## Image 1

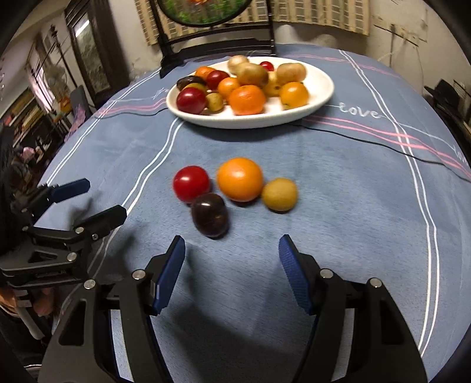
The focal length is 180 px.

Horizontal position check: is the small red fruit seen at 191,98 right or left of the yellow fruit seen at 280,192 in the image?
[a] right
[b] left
[b] left
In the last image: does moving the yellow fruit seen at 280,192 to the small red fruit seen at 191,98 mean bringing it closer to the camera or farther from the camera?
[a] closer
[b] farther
[b] farther
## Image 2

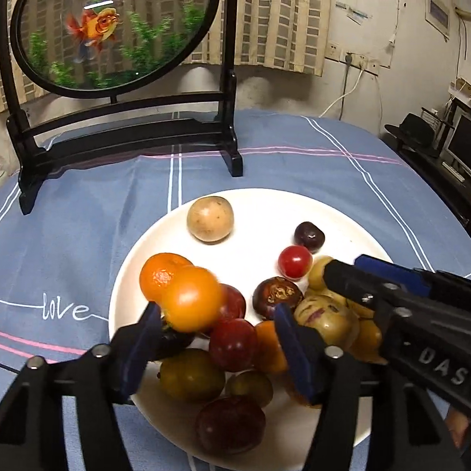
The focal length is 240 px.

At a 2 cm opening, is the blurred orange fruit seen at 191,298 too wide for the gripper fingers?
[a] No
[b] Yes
[b] Yes
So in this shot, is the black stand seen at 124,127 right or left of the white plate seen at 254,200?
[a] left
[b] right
[a] left
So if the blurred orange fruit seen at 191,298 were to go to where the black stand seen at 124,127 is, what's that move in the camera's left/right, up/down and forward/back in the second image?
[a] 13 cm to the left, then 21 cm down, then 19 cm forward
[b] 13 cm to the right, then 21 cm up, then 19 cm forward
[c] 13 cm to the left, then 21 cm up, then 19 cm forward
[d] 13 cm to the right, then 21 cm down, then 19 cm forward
[c] 13 cm to the left, then 21 cm up, then 19 cm forward
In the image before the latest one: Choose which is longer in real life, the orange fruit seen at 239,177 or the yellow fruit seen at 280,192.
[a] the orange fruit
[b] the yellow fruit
[a] the orange fruit
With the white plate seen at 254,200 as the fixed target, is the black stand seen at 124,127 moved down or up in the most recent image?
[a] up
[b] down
[b] down
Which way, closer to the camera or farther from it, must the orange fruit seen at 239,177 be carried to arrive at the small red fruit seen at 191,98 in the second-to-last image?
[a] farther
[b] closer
[a] farther
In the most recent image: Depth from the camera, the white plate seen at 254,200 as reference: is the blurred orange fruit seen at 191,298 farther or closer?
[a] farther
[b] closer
[b] closer
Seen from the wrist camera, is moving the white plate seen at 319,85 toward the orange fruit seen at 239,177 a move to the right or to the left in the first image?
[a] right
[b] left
[b] left
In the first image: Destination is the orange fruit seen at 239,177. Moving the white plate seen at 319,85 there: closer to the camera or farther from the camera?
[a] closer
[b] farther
[a] closer
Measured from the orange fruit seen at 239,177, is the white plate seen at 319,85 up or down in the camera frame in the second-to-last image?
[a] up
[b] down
[a] up
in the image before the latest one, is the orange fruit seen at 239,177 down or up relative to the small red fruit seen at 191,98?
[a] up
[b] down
[b] down
